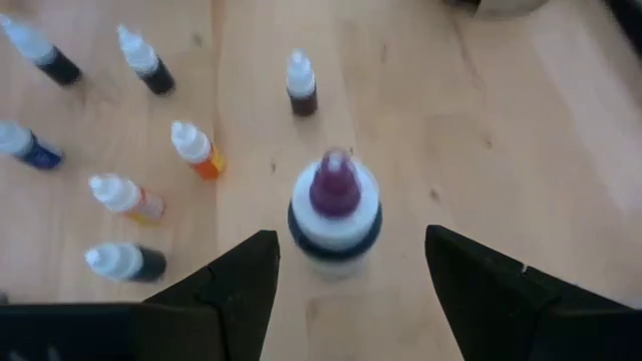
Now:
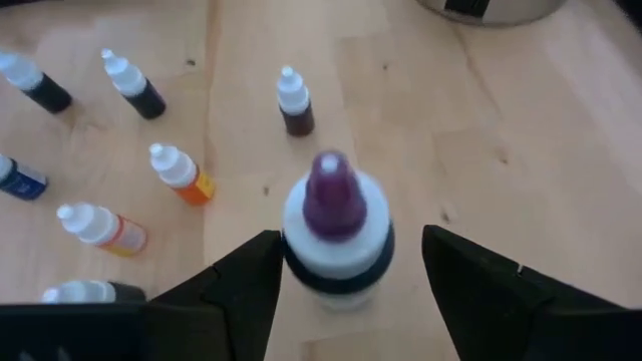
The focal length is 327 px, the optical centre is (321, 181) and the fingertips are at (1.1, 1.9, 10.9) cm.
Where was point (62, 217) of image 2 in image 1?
[94, 187]
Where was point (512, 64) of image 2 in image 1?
[501, 56]
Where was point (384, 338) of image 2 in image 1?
[377, 300]
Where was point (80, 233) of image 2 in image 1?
[108, 202]
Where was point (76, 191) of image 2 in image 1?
[93, 163]
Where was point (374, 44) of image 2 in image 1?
[375, 30]
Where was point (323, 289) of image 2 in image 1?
[322, 257]
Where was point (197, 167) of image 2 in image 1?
[211, 144]
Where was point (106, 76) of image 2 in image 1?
[119, 52]
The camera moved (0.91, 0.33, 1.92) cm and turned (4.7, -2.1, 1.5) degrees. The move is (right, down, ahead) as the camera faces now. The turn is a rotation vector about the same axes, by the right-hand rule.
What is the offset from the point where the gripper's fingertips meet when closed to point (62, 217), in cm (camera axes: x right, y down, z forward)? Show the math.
Match in image 1: (94, 187)
Lens distortion: small
With the camera's turn undone = (94, 187) rotated by (-4.7, 2.1, -1.5) degrees = (111, 219)
Disparity in x = 111 - 62 = 49 px
Pixels from centre = 111 - 321 = -210 px
Depth = (focal length * move right - pixels from centre * move ahead) / disparity = (327 * 0.91 - (-210) * 1.92) / 49 = (297.57 - (-403.2)) / 49 = 700.77 / 49 = 14.3 cm
Right of the camera ≈ -11.5 cm
Down from the camera ≈ 1.6 cm
From the fingertips = (right, down, depth) - fingertips = (-11.5, 1.6, 14.3) - (1.1, 1.9, 10.9) = (-12.6, -0.3, 3.4) cm
Between the fingers? no
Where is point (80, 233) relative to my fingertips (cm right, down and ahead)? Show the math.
Match in image 1: (108, 202)
Lens distortion: small
With the camera's turn undone = (108, 202) rotated by (-4.7, 2.1, -1.5) degrees = (124, 234)
Disparity in x = 124 - 80 = 44 px
Pixels from centre = 124 - 321 = -197 px
Depth = (focal length * move right - pixels from centre * move ahead) / disparity = (327 * 0.91 - (-197) * 1.92) / 44 = (297.57 - (-378.24)) / 44 = 675.81 / 44 = 15.4 cm
Right of the camera ≈ -11.5 cm
Down from the camera ≈ 2.5 cm
From the fingertips = (right, down, depth) - fingertips = (-11.5, 2.5, 15.4) - (1.1, 1.9, 10.9) = (-12.6, 0.6, 4.5) cm
Between the fingers? no
